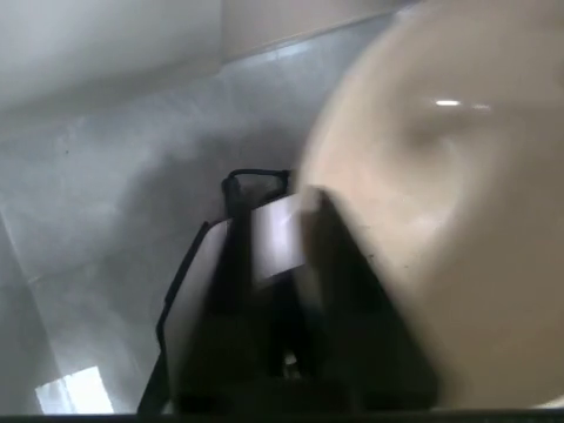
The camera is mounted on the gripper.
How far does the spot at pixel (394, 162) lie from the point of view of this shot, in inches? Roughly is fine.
7 inches

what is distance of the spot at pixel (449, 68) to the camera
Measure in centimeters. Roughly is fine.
16 centimeters

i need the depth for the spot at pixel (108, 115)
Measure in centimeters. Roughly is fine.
66 centimeters

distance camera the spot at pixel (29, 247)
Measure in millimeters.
638 millimeters

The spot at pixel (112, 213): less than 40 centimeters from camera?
no

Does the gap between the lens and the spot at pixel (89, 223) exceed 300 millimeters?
yes

